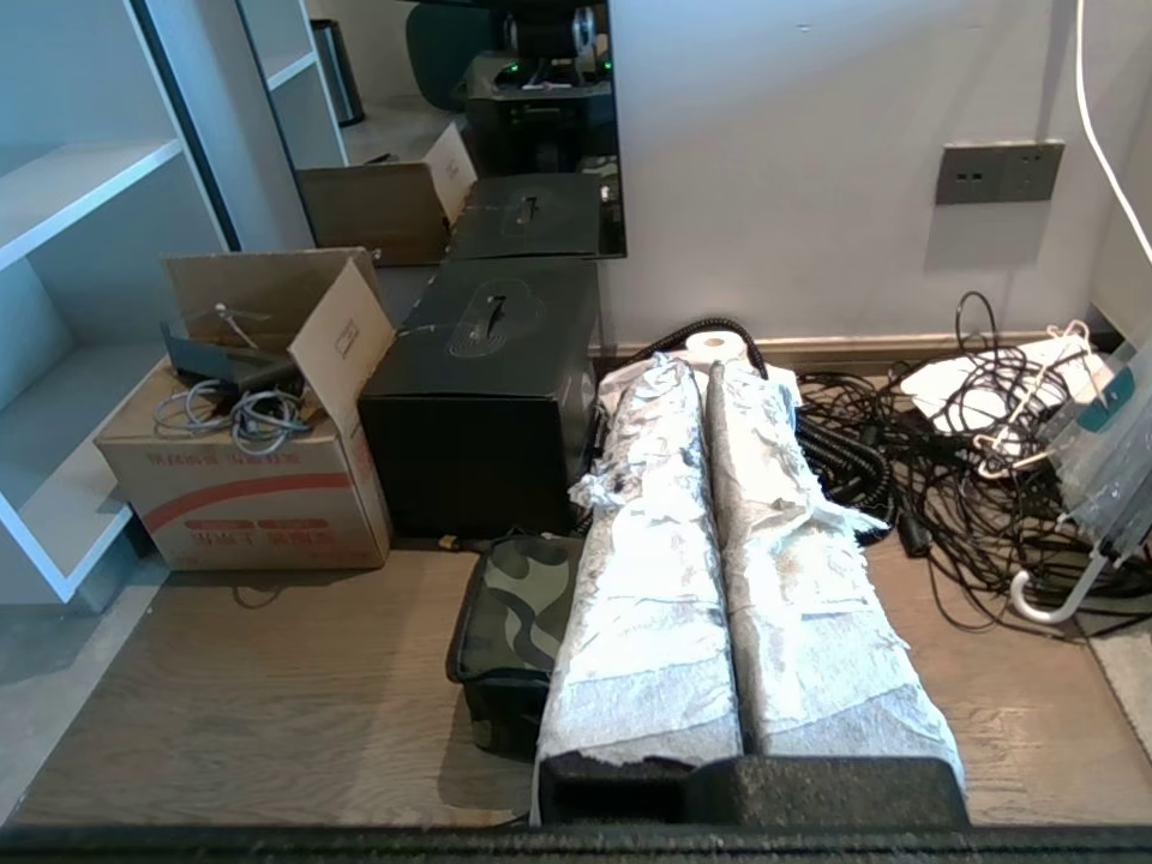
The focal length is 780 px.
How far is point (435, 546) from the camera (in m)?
1.088
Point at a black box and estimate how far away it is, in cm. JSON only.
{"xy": [479, 391], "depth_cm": 93.5}
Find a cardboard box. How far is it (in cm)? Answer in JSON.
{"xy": [383, 208], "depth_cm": 133.5}
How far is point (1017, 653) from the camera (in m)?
0.904
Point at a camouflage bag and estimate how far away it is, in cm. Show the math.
Location: (511, 625)
Opposite edges: (480, 748), (533, 536)
Apparent span = √((533 - 480)² + (748 - 536)²) = 219 px
Real span ≈ 22.9 cm
Depth = focal length × real span / apparent span = 780 × 22.9 / 219 = 81.6 cm
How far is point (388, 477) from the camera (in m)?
1.024
